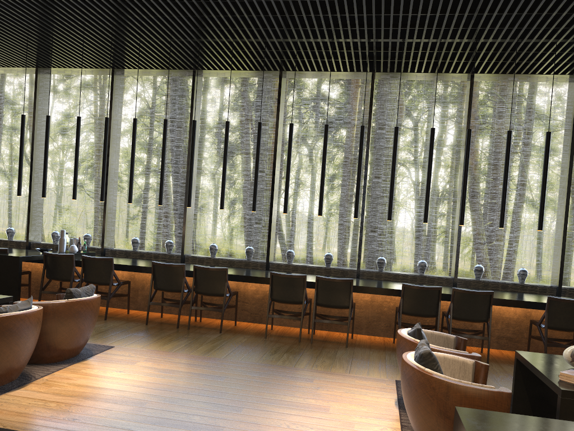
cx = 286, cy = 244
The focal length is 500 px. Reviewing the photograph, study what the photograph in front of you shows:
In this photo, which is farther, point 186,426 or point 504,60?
point 504,60

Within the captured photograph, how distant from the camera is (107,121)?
7.43 metres

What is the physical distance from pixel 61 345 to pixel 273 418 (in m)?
2.17

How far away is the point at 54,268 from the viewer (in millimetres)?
6776

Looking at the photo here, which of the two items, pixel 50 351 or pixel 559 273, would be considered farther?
pixel 559 273

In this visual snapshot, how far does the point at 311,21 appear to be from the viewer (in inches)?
263

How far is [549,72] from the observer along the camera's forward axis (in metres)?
7.37

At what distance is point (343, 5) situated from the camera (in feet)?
20.1

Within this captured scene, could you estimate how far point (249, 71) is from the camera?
8.25 metres

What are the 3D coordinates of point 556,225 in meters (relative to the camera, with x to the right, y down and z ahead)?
(4.06, -0.29, 7.47)

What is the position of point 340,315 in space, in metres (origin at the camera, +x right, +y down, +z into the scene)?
(0.74, 0.96, 6.83)

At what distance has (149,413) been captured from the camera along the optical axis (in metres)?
3.52

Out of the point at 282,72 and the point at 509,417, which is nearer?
the point at 509,417

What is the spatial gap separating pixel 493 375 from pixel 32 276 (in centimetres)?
664

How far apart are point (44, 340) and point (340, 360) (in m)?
2.91

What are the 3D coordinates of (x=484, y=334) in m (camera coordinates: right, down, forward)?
(2.58, 1.17, 6.49)

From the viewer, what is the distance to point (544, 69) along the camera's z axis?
734 centimetres

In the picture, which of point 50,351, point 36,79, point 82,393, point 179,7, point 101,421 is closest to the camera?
point 101,421

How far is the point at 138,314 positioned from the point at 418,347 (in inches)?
191

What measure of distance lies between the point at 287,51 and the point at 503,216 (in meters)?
4.15

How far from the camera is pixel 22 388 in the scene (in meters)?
3.84

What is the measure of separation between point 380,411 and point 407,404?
84 centimetres

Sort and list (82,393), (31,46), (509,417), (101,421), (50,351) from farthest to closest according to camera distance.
(31,46), (50,351), (82,393), (101,421), (509,417)
